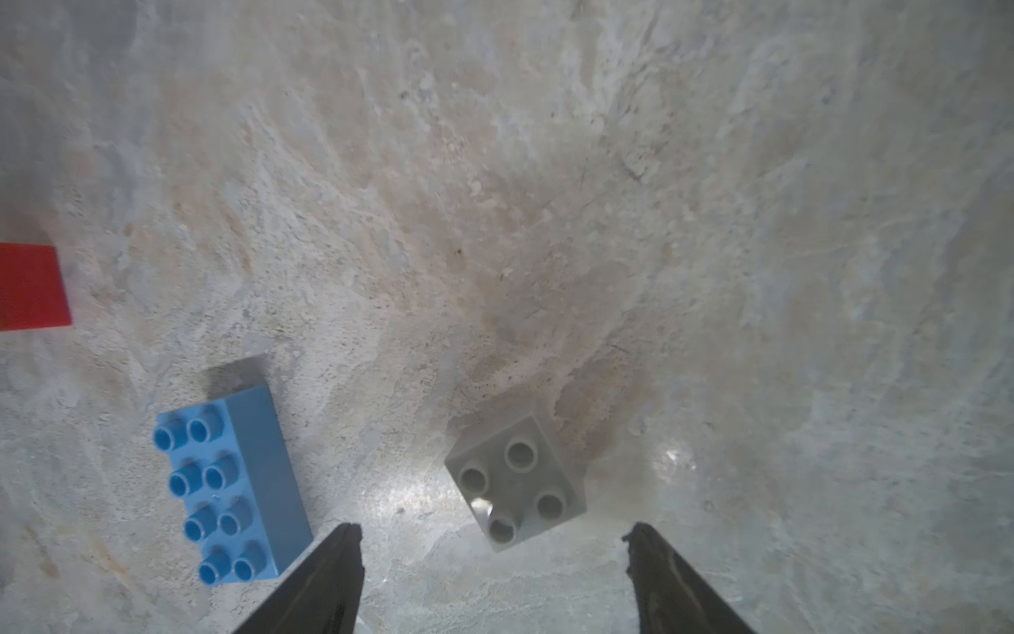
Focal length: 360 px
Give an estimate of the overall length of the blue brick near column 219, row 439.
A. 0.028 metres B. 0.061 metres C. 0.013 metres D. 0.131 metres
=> B.
